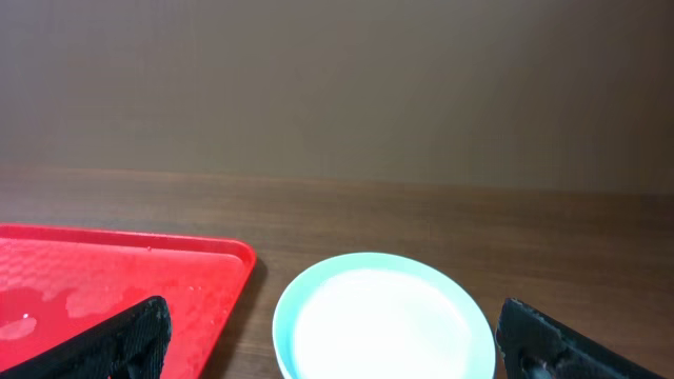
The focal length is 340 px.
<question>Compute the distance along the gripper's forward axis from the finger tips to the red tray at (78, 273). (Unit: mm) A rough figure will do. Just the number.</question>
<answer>236</answer>
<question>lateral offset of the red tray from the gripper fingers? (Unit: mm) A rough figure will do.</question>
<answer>left by 292</answer>
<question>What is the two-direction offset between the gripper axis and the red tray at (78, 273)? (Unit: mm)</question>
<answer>left by 292 and down by 176</answer>
